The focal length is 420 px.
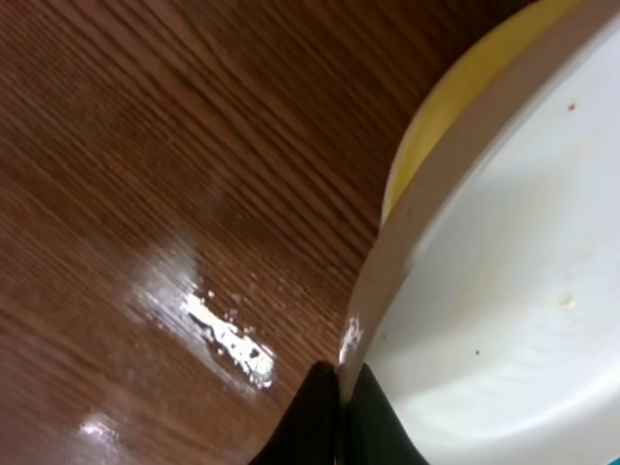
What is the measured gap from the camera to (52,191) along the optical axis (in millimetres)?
202

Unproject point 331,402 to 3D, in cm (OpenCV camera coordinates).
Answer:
(0.4, 3.1, 7.7)

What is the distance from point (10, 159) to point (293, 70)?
0.442ft

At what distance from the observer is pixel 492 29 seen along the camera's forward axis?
0.541ft

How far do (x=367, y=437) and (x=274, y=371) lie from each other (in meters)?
0.173

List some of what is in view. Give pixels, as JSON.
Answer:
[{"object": "white plate", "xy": [572, 258]}, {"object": "yellow-green plate", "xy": [468, 89]}]

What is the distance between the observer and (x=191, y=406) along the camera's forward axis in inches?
9.31

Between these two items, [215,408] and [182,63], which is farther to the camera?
[215,408]

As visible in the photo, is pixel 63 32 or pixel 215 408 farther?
pixel 215 408

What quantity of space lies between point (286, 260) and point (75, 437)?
0.549 ft

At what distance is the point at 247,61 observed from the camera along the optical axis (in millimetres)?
177

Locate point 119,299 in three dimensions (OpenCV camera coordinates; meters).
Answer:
(-0.095, 0.034, 0.218)

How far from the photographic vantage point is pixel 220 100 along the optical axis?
0.601ft

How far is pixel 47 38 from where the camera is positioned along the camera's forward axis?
0.180m

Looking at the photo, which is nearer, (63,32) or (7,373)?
(63,32)

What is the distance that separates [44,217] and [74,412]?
11.5 cm

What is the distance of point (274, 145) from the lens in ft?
0.615

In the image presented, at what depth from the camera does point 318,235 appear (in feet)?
0.655
